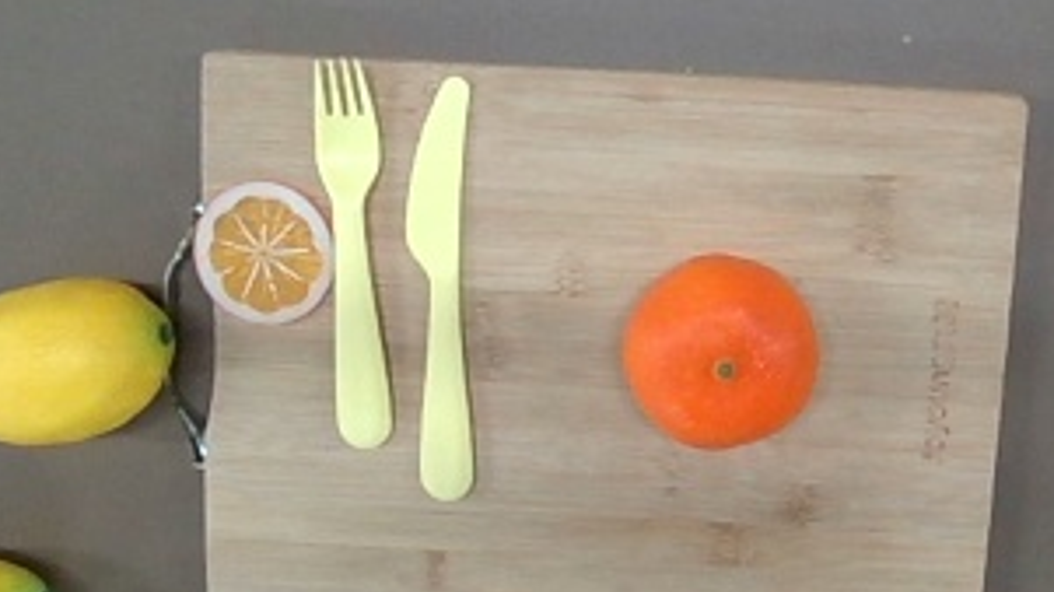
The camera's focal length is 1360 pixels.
Give me the width of the orange, please. Use cm. Leave out the unit. Answer: 7.3
Estimate the real-world distance between the yellow knife at (442, 285) and the cutting board at (614, 348). Use cm. Leave out the unit. Answer: 7.4
